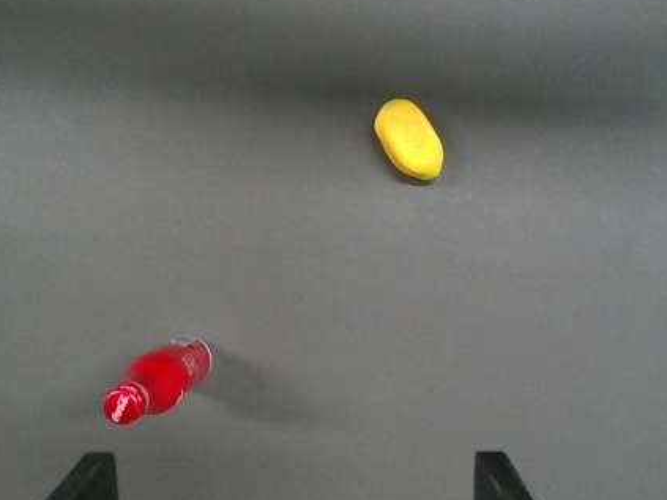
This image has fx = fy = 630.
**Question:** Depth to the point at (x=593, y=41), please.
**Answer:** Somewhere near 25 inches.

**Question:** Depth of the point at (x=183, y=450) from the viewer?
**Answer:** Looks like 25 inches.

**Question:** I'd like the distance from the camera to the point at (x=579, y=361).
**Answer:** I'd estimate 25 inches.

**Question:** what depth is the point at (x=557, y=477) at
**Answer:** Roughly 26 inches from the viewpoint.

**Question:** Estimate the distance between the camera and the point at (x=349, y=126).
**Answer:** 25 inches or so.

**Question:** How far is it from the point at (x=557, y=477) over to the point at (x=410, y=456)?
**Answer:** Estimated: 6 inches.

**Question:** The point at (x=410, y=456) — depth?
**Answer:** Estimated at 25 inches.

